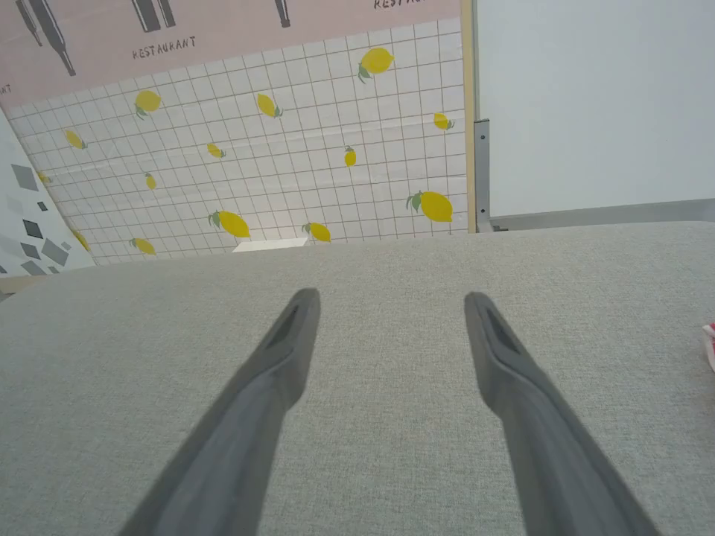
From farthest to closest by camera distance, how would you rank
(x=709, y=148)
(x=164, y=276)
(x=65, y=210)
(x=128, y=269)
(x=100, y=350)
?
(x=65, y=210) → (x=709, y=148) → (x=128, y=269) → (x=164, y=276) → (x=100, y=350)

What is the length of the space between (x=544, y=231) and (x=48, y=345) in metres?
0.58

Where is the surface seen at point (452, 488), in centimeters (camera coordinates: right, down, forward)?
(5.4, 12.5, 20.4)

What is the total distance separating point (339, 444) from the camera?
0.24 m

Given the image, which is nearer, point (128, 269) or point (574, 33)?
point (128, 269)

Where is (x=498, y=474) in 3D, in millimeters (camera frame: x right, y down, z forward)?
(81, 118, 204)

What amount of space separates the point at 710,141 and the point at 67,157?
5.908 ft

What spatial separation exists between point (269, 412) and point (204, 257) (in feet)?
1.68

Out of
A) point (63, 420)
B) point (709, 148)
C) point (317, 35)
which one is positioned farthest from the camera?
point (709, 148)

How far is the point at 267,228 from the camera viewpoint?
3.600 feet

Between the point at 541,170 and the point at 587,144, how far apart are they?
0.433ft

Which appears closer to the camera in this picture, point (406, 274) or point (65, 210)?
point (406, 274)

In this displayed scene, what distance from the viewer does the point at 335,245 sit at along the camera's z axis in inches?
19.89

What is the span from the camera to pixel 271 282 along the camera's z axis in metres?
0.43

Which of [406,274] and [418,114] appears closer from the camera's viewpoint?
[406,274]

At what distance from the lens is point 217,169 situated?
102.5cm

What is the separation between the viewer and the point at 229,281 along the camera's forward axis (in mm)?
458

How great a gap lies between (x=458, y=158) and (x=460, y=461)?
795mm

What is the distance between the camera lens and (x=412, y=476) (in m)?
0.21

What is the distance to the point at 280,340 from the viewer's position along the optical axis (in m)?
0.09

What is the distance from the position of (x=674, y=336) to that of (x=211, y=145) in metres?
1.03

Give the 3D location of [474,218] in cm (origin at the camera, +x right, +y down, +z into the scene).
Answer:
(31.4, -13.1, 96.1)

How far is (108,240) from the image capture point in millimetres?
1240
